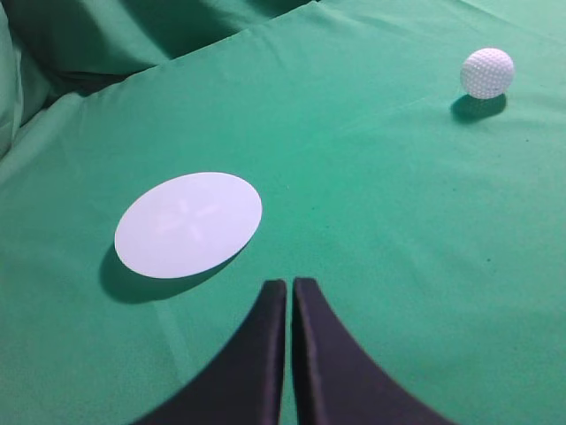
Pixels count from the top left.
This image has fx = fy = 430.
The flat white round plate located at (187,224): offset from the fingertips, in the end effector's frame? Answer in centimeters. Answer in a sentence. The fingertips will meet the flat white round plate located at (187,224) after a gripper-frame move of 7.8 centimeters left, 6.8 centimeters down and 20.8 centimeters forward.
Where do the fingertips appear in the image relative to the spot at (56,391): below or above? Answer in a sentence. In the image, the fingertips are above the spot at (56,391).
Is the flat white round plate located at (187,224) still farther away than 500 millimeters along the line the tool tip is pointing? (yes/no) No
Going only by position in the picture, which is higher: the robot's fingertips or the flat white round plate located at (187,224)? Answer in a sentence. The flat white round plate located at (187,224) is higher in the picture.
